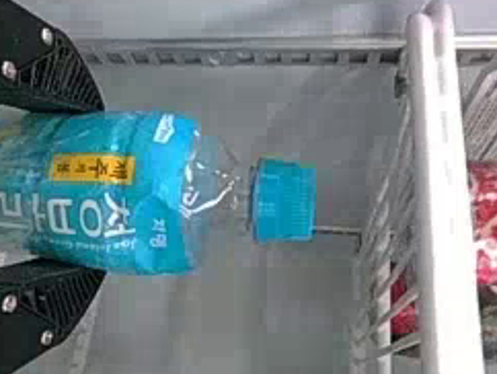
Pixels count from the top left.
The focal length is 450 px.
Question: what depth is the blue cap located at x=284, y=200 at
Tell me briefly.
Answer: The z-distance from the camera to the blue cap located at x=284, y=200 is 6.9 in.

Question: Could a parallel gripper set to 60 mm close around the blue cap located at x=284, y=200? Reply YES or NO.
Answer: YES

